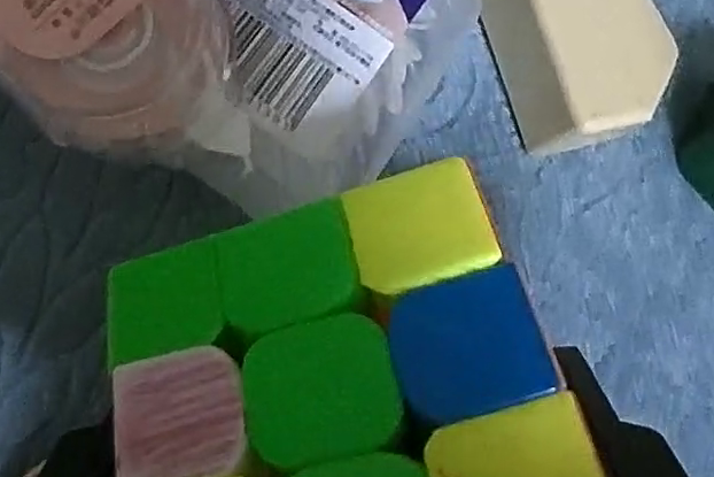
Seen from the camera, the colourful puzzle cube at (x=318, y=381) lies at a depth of 7.9 cm.
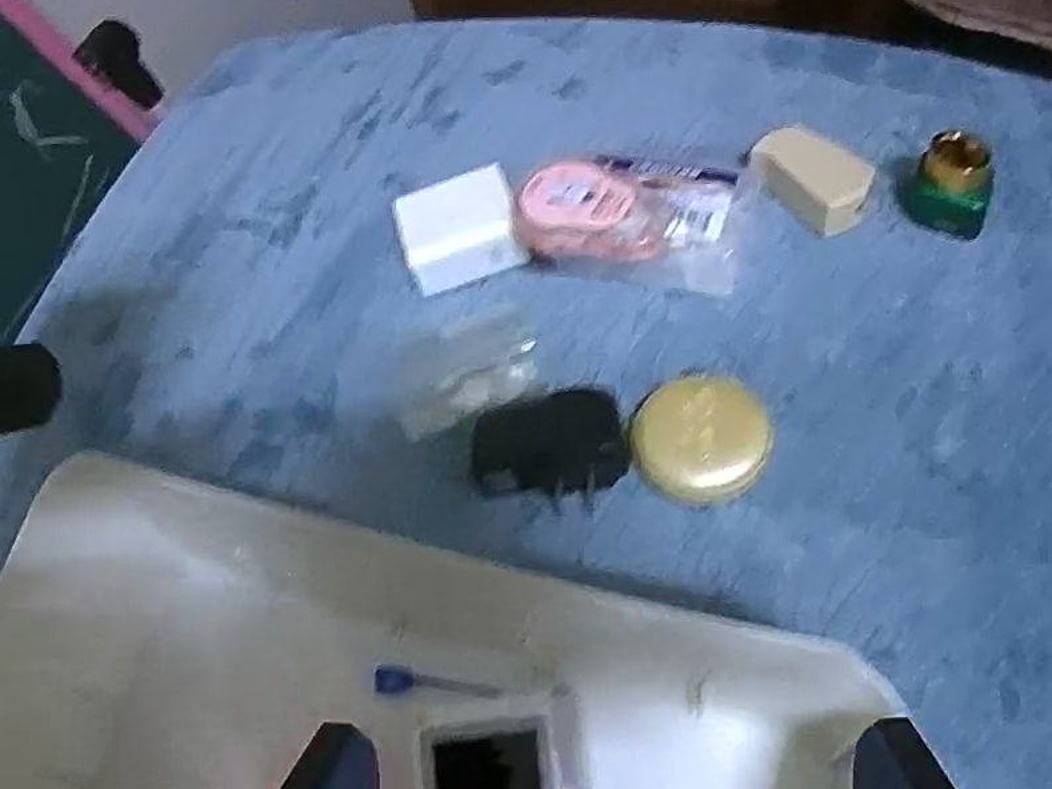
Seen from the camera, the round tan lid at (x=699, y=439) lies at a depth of 30.9 cm.
